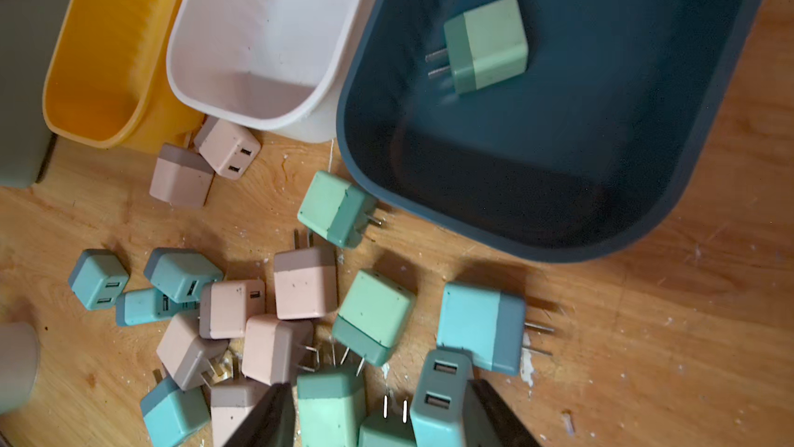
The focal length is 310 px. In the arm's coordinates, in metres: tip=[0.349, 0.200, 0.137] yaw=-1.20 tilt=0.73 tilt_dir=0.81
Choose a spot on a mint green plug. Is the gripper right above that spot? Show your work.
Mint green plug: pixel (486, 38)
Spot straight below the gripper: (439, 343)
Offset right in the picture ≈ 0.036 m
Offset up in the picture ≈ 0.170 m
Picture right, in the arm's axes = (cos(yaw), sin(yaw)) = (cos(-1.20), sin(-1.20)) = (0.362, -0.932)
Picture up, in the arm's axes = (-sin(yaw), cos(yaw)) = (0.932, 0.362)
Move = offset right × picture right + offset up × picture up = 0.036 × (0.362, -0.932) + 0.170 × (0.932, 0.362) = (0.171, 0.028) m
New position = tip + move = (0.349, 0.200) + (0.171, 0.028) = (0.520, 0.228) m
Distance to move = √(0.171² + 0.028²) = 0.173 m
Lined up (within 0.02 m)? 0.173 ≥ 0.02, so no
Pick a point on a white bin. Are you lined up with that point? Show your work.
White bin: pixel (277, 5)
Spot straight below the gripper: (439, 343)
Offset right in the picture ≈ -0.149 m
Offset up in the picture ≈ 0.276 m
Picture right, in the arm's axes = (cos(yaw), sin(yaw)) = (cos(-1.20), sin(-1.20)) = (0.362, -0.932)
Picture up, in the arm's axes = (-sin(yaw), cos(yaw)) = (0.932, 0.362)
Move = offset right × picture right + offset up × picture up = -0.149 × (0.362, -0.932) + 0.276 × (0.932, 0.362) = (0.203, 0.239) m
New position = tip + move = (0.349, 0.200) + (0.203, 0.239) = (0.552, 0.439) m
Distance to move = √(0.203² + 0.239²) = 0.314 m
Lined up (within 0.02 m)? 0.314 ≥ 0.02, so no
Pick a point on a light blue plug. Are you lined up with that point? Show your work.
Light blue plug: pixel (100, 277)
Spot straight below the gripper: (439, 343)
Offset right in the picture ≈ -0.329 m
Offset up in the picture ≈ 0.035 m
Picture right, in the arm's axes = (cos(yaw), sin(yaw)) = (cos(-1.20), sin(-1.20)) = (0.362, -0.932)
Picture up, in the arm's axes = (-sin(yaw), cos(yaw)) = (0.932, 0.362)
Move = offset right × picture right + offset up × picture up = -0.329 × (0.362, -0.932) + 0.035 × (0.932, 0.362) = (-0.086, 0.319) m
New position = tip + move = (0.349, 0.200) + (-0.086, 0.319) = (0.263, 0.519) m
Distance to move = √((-0.086)² + 0.319²) = 0.330 m
Lined up (within 0.02 m)? 0.330 ≥ 0.02, so no
